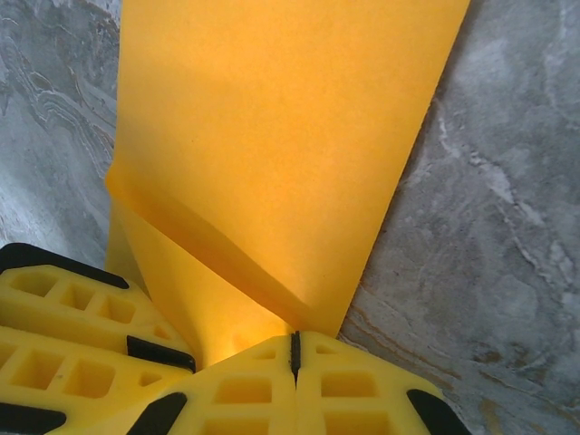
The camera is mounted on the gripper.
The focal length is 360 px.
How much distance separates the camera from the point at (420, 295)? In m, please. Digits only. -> 0.079
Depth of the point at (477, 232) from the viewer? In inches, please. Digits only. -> 2.8
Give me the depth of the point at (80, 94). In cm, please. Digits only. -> 13.2
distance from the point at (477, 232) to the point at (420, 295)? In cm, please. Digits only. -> 1.9
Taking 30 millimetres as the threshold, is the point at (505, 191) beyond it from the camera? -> yes
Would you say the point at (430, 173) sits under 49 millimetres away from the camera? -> no
